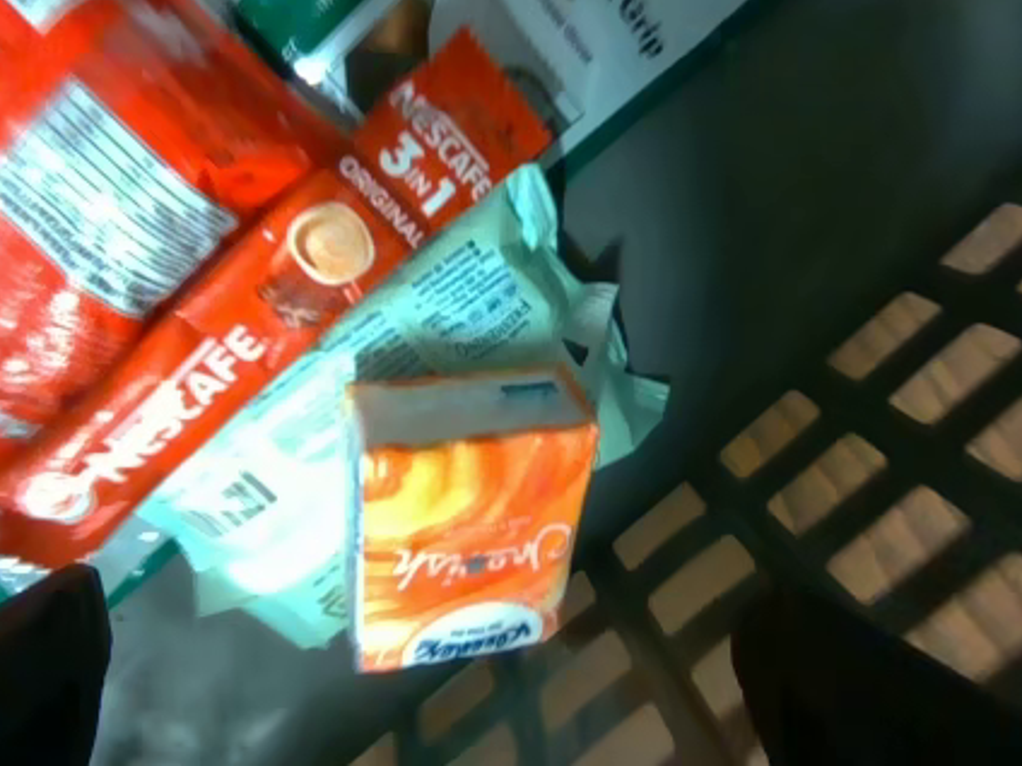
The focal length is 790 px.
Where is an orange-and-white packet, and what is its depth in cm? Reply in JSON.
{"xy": [451, 131], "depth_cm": 16.5}
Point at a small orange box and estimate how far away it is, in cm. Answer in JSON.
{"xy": [478, 442], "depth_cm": 15.8}
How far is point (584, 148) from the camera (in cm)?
19.3
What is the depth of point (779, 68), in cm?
18.9
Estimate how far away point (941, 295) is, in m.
0.18
